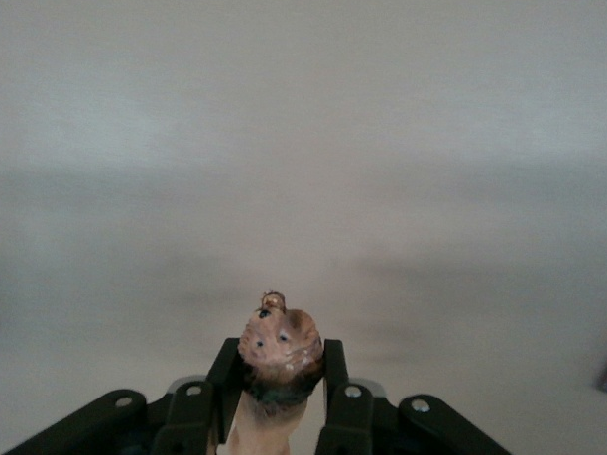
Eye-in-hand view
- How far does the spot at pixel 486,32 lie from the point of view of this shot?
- 26.5 cm.
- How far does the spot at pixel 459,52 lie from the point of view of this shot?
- 26.9 cm.
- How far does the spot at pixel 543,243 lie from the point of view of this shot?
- 28.9 cm.
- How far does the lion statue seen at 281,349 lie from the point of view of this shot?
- 13.4 cm.
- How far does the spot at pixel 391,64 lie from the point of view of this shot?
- 27.3 cm.
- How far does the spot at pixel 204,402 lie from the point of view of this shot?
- 11.1 cm.
